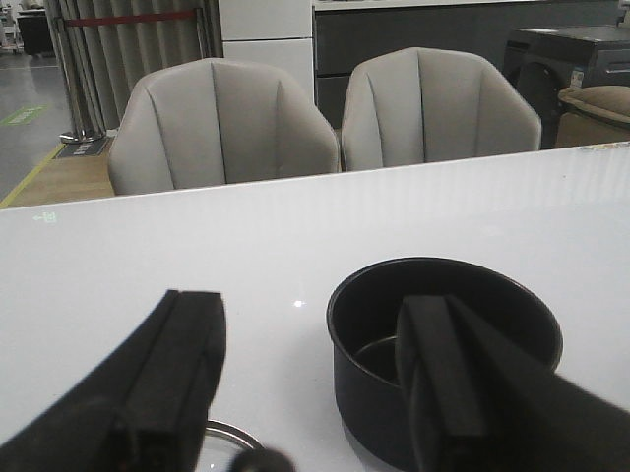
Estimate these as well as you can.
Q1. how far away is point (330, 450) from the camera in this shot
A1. about 0.366 m

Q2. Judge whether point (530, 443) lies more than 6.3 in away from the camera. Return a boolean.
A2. false

